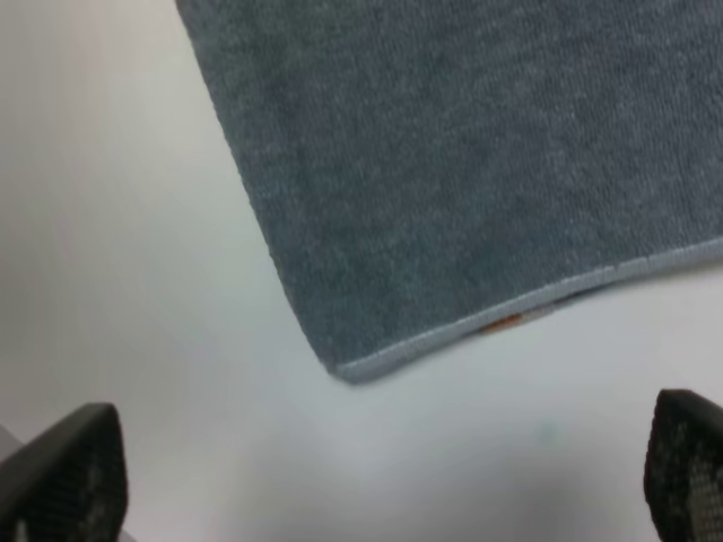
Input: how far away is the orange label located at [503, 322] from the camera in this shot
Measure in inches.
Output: 10.6
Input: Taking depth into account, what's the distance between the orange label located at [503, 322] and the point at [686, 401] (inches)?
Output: 6.0
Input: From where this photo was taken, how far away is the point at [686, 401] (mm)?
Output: 118
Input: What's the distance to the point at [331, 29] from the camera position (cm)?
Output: 23.8
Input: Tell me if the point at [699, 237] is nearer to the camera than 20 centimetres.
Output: No
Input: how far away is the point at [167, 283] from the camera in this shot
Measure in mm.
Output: 261
